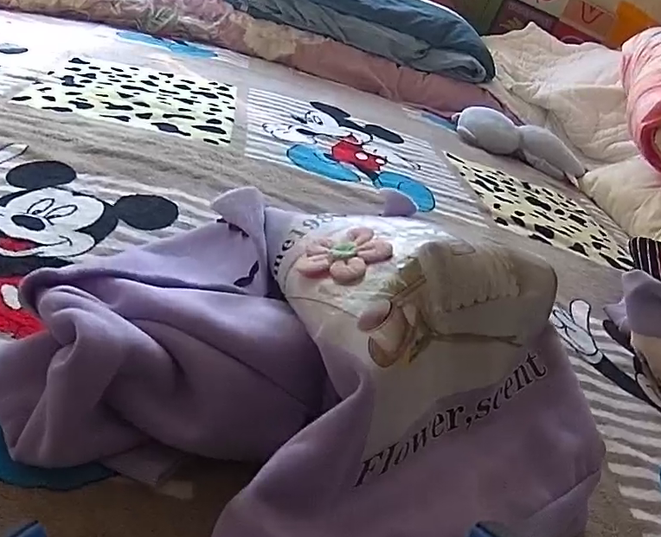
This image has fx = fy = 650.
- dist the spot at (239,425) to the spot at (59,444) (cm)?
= 8.2
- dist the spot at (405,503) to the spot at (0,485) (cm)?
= 18.7
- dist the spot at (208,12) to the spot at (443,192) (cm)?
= 69.0
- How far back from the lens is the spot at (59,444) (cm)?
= 25.6
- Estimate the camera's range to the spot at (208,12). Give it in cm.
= 122.5
